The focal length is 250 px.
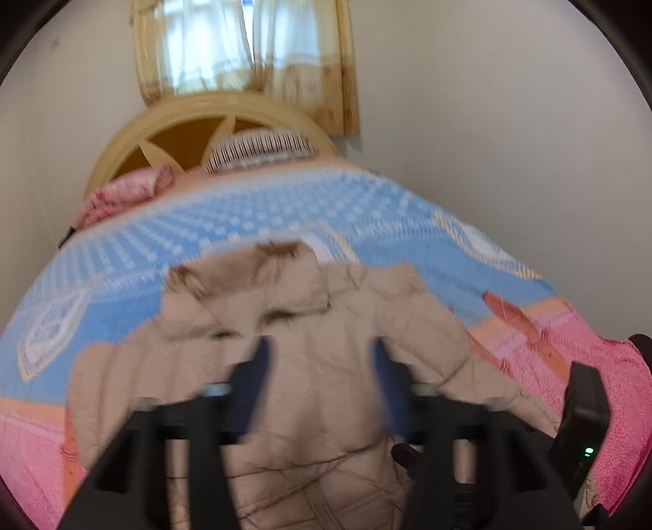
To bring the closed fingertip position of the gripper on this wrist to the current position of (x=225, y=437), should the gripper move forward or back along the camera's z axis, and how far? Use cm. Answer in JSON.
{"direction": "back", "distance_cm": 6.6}

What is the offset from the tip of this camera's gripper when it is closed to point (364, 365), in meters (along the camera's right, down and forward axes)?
(0.050, 0.061, 0.129)

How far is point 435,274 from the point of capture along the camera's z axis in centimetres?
43.9

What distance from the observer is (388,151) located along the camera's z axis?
1740 mm

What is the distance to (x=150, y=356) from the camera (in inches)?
10.95

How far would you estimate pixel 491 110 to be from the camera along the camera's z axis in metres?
0.86

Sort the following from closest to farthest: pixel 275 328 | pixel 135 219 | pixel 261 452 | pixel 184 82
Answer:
1. pixel 261 452
2. pixel 275 328
3. pixel 135 219
4. pixel 184 82

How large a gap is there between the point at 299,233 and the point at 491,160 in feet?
3.99

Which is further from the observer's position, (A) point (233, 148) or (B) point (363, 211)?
(A) point (233, 148)

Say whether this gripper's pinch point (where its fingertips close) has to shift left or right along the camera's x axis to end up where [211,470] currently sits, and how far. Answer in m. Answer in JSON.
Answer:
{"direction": "left", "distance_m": 0.027}

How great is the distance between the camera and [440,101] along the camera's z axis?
1.18 meters

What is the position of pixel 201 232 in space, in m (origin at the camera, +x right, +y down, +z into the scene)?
(-0.325, -0.123, 0.630)

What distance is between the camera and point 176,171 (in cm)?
134.8

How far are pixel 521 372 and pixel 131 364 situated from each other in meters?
0.55

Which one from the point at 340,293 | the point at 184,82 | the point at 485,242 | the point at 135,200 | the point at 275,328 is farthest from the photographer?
the point at 184,82

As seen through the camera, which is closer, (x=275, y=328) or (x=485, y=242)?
(x=275, y=328)

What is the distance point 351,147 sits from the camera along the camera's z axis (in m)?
1.68

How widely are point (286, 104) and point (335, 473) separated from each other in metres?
1.75

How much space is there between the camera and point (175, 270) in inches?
14.91

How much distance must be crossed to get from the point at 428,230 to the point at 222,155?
3.819ft

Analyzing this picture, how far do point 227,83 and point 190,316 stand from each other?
1593mm

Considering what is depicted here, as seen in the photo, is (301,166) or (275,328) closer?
(275,328)

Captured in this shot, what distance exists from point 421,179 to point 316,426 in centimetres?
188.3

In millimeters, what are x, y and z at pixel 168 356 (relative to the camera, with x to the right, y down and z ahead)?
(-202, 107, 280)

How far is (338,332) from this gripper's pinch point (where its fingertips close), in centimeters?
18.1

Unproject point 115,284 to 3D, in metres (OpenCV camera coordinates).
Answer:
(-0.493, 0.017, 0.458)

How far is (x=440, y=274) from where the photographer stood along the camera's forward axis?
439 mm
